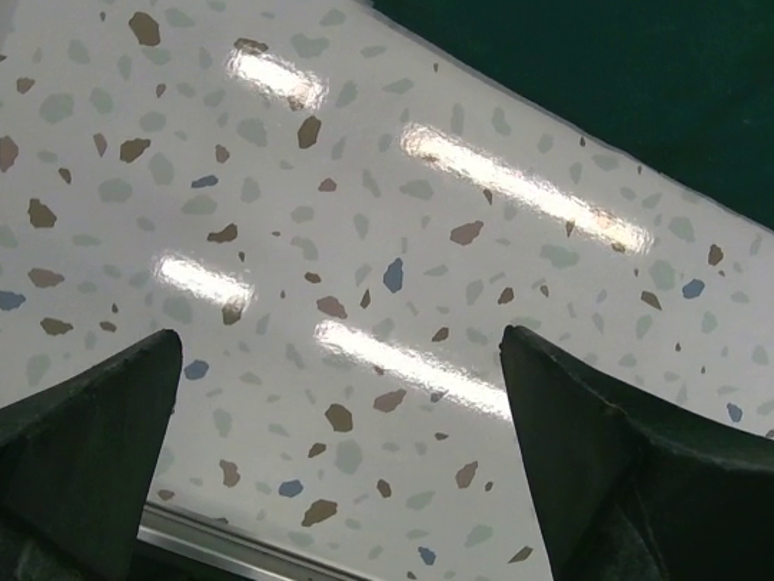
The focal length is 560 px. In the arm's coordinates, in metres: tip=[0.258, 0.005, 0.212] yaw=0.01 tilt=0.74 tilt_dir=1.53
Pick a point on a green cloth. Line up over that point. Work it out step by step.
Green cloth: at (654, 19)
Spot straight below the gripper: (338, 248)
Error right in the image ≈ 0.194 m
Error up in the image ≈ 0.143 m
Image right, in the arm's axes = (cos(yaw), sin(yaw)) = (cos(0.01), sin(0.01)) = (1.000, 0.010)
Image up, in the arm's axes = (-sin(yaw), cos(yaw)) = (-0.010, 1.000)
Move = error right × image right + error up × image up = 0.194 × (1.000, 0.010) + 0.143 × (-0.010, 1.000) = (0.193, 0.145) m
New position = tip + move = (0.258, 0.005) + (0.193, 0.145) = (0.451, 0.150) m
Distance to move = √(0.193² + 0.145²) = 0.241 m
Lined up already (within 0.02 m)? 0.241 ≥ 0.02, so no
